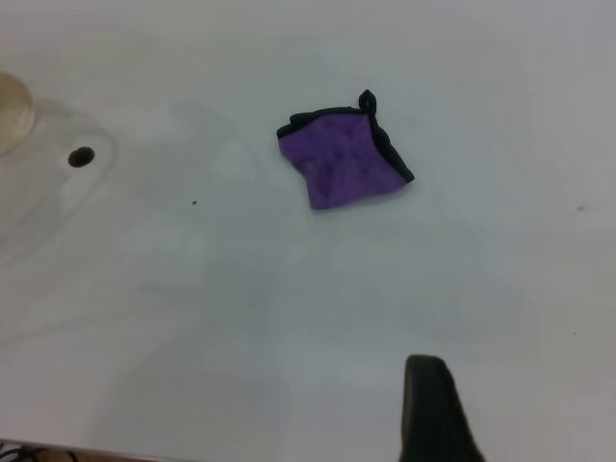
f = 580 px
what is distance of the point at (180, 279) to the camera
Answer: 21.4 in.
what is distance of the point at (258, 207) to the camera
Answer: 22.9 in.
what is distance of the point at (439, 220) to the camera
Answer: 21.9 in.
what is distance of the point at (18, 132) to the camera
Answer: 26.1 in.
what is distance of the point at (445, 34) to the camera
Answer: 27.3 in.
